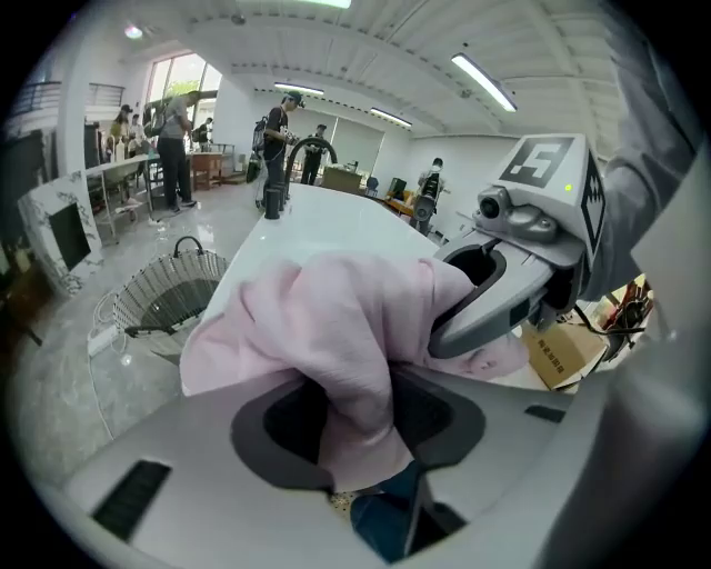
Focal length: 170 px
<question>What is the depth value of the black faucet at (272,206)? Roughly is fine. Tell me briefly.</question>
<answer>Looking through the camera, the black faucet at (272,206) is about 44 cm away.</answer>
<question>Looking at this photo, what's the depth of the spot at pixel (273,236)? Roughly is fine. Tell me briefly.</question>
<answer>The range from the camera to the spot at pixel (273,236) is 38 cm.</answer>
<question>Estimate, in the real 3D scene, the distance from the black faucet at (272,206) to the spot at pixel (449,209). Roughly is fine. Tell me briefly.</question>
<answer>From the black faucet at (272,206) to the spot at pixel (449,209) it is 450 cm.</answer>
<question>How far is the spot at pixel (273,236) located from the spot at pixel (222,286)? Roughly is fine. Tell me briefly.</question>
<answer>From the spot at pixel (273,236) to the spot at pixel (222,286) it is 21 cm.</answer>
